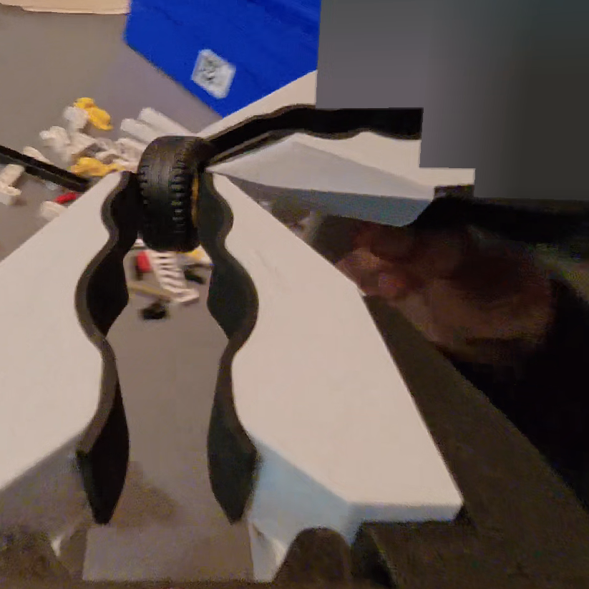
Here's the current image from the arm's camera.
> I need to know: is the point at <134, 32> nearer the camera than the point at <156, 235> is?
Nope.
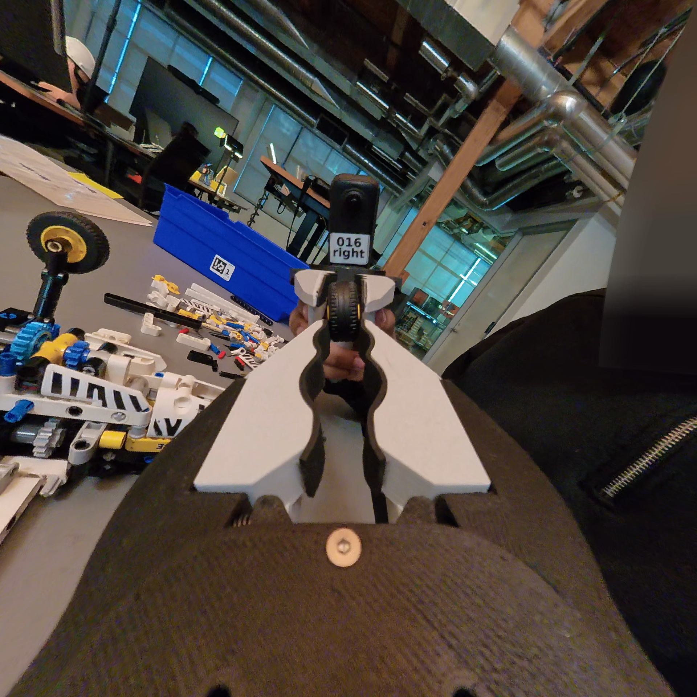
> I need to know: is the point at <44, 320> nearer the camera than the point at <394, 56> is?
Yep.
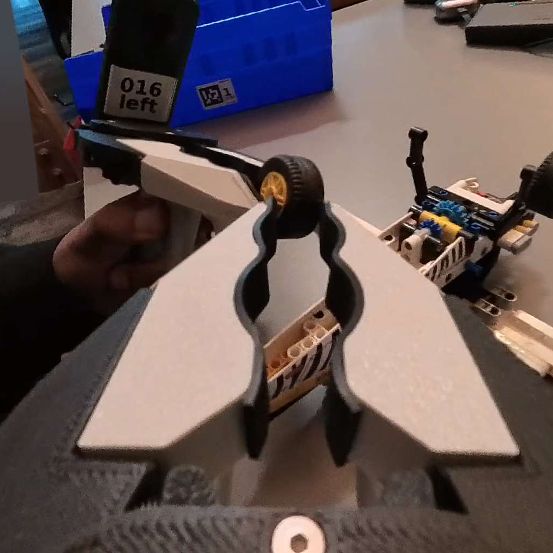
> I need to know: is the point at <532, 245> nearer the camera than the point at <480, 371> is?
Nope.
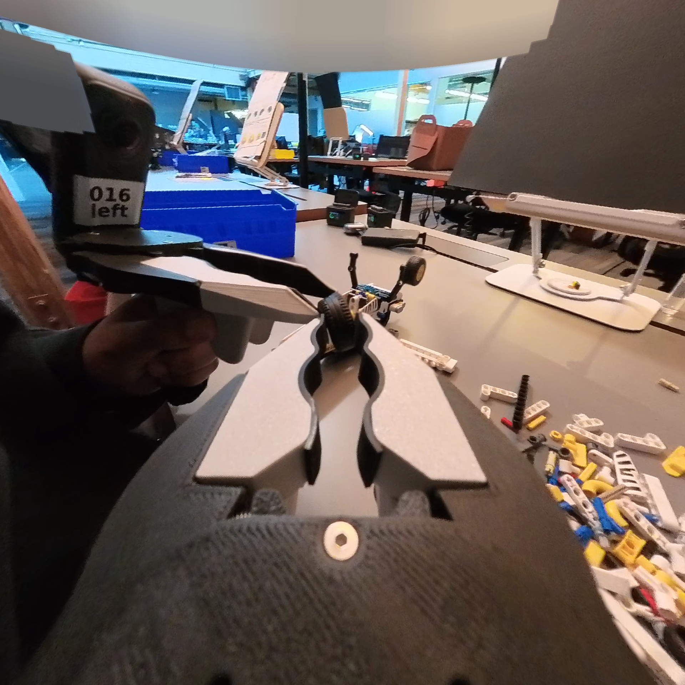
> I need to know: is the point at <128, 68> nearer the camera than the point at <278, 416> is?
Nope.
